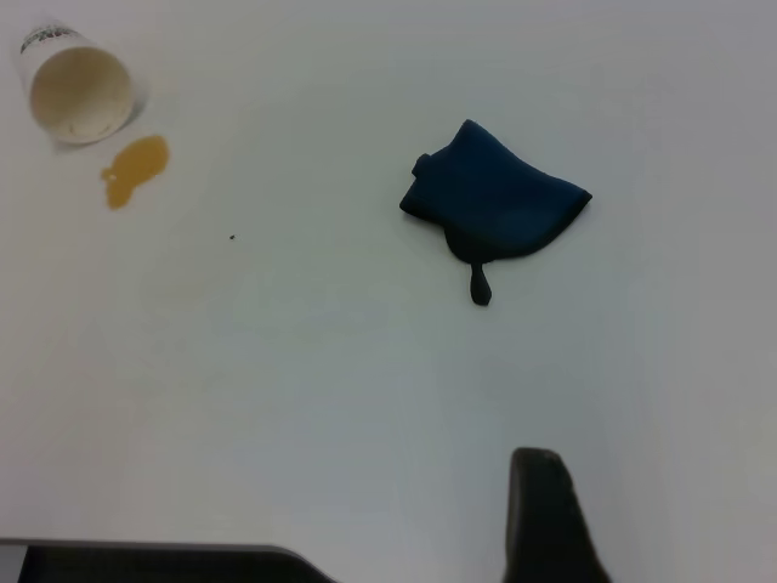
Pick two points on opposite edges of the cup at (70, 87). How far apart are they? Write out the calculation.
Actual size ~ 8.3 cm
Edge pixels: (45, 130), (96, 46)
Size in pixels = sqrt((96 - 45)**2 + (130 - 46)**2) = 98 px
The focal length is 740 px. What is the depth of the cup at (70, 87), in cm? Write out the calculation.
Depth = focal length * actual size / size in pixels = 740 * 8.3 / 98 = 62.7 cm
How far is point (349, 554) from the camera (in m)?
0.462
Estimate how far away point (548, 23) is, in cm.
70.8
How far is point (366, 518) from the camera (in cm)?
47.3
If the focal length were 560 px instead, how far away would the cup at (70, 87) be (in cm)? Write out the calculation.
Depth = focal length * actual size / size in pixels = 560 * 8.3 / 98 = 47.4 cm
